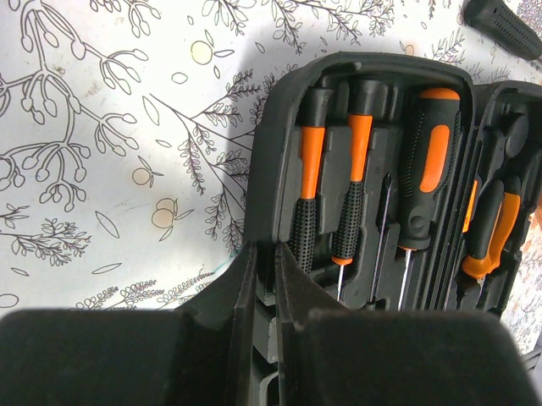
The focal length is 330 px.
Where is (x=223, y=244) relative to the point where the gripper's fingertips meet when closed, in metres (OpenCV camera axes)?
(-0.021, -0.001, 0.011)

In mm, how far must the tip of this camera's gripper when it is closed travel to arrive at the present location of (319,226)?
29

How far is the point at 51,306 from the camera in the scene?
12.4 centimetres

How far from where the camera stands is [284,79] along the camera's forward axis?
0.450 feet

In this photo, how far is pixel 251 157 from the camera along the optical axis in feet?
0.491

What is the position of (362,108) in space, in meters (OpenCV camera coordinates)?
(0.041, -0.045, 0.151)

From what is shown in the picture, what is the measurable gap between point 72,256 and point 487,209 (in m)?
0.291

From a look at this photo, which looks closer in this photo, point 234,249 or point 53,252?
point 53,252

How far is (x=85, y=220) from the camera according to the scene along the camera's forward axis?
123 millimetres

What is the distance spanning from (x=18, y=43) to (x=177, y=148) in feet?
0.191

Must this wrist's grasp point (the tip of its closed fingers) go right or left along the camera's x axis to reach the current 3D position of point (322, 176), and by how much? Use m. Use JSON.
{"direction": "right", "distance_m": 0.026}

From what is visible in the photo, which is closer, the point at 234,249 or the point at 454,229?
the point at 234,249

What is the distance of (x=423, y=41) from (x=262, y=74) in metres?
0.120

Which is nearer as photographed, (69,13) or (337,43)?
(69,13)

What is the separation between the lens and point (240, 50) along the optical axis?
0.138 meters

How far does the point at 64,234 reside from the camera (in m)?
0.120

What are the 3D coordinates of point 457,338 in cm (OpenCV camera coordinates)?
(1.8, 1.3, 3.2)

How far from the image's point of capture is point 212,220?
0.503 feet

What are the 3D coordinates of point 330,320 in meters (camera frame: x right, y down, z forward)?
(0.006, 0.012, 0.034)

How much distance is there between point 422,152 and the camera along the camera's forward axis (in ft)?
0.605

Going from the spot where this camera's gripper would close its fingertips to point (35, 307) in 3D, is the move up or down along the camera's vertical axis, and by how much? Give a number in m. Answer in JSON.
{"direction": "down", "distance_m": 0.019}

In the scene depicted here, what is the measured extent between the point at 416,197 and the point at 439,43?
0.103m

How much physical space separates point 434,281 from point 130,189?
0.202 meters

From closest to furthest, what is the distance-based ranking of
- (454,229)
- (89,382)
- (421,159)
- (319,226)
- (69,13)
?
(89,382), (69,13), (319,226), (421,159), (454,229)

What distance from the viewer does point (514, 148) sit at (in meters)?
0.276

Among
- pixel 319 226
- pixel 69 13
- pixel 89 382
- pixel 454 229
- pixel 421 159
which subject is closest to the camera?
pixel 89 382

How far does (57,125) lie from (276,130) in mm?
76
